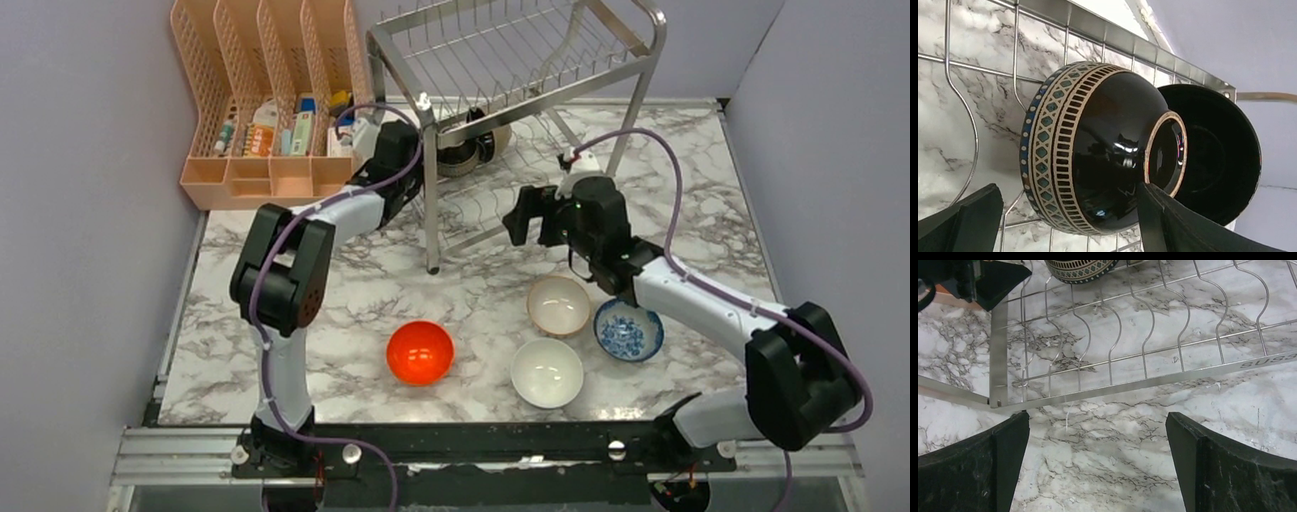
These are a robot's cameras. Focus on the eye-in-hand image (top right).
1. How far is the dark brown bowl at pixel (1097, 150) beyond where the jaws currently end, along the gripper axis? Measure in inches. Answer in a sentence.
Projected onto the approach axis, the distance from the fingertips to the dark brown bowl at pixel (1097, 150) comes to 0.7 inches.
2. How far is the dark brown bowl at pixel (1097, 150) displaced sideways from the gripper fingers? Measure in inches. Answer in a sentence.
Seen from the wrist camera, the dark brown bowl at pixel (1097, 150) is offset from the fingertips by 0.6 inches right.
